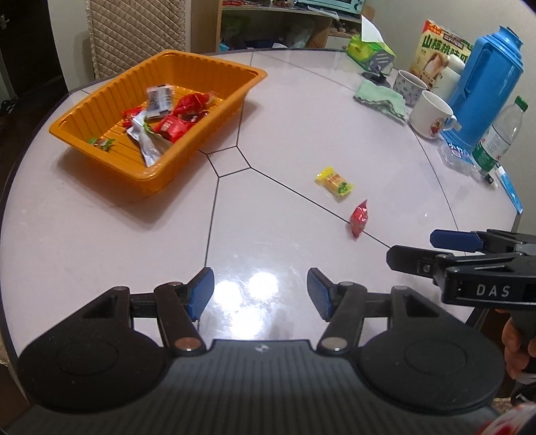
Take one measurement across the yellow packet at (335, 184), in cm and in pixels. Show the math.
Real span ≈ 4.6 cm
Edges: (321, 171), (347, 195)
Span in the image = √((347 − 321)² + (195 − 171)²) = 35 px
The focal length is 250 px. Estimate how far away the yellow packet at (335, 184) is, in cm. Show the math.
Depth = focal length × real span ÷ span in the image = 250 × 4.6 ÷ 35 = 32.9 cm
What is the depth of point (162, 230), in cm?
25.6
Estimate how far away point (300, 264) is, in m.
0.257
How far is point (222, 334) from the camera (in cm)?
20.8
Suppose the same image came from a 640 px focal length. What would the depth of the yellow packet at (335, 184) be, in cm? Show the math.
Depth = focal length × real span ÷ span in the image = 640 × 4.6 ÷ 35 = 84.1 cm
